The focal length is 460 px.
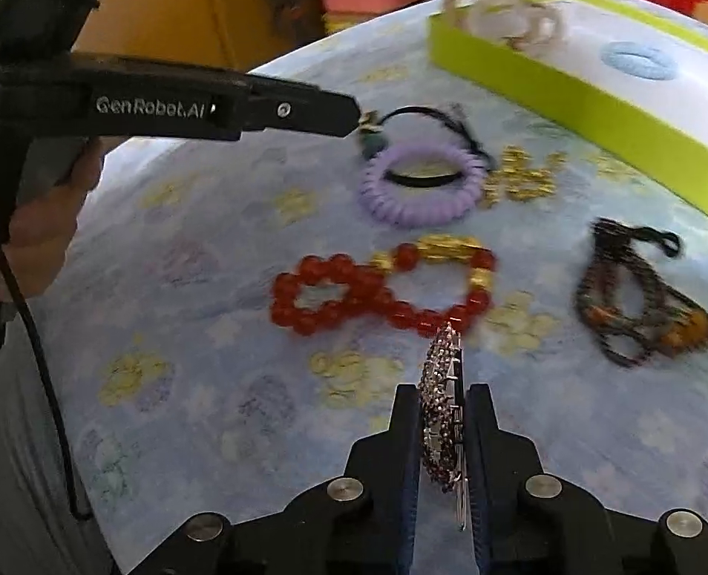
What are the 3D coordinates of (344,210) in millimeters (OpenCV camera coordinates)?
(-4, -34, 200)

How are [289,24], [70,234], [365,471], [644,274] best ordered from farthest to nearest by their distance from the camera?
[289,24] → [70,234] → [644,274] → [365,471]

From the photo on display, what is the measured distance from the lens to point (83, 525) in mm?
128

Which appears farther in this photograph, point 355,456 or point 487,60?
point 487,60

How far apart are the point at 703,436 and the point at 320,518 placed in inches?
4.80

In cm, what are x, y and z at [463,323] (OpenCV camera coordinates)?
(3.6, 1.2, 15.0)

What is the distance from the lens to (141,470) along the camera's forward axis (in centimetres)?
13.9

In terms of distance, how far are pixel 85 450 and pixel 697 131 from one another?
339 millimetres

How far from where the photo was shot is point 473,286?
0.156 meters

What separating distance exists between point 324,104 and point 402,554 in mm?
162

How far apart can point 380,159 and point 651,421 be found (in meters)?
0.162

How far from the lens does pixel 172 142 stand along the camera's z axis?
27.6cm

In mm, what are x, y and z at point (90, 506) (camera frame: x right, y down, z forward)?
(-100, 77, 132)

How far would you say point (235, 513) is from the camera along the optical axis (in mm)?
126

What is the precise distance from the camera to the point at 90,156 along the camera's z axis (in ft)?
0.496

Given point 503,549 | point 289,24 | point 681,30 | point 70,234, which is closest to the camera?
point 503,549

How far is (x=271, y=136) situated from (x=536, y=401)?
20.2 cm

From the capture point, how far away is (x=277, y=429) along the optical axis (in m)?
0.142

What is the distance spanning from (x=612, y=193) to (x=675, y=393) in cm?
9.9

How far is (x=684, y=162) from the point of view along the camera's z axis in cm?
15.6

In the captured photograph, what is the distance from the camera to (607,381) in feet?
0.421

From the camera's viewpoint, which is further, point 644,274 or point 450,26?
point 450,26

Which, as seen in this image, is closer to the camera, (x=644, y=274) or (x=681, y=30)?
(x=644, y=274)
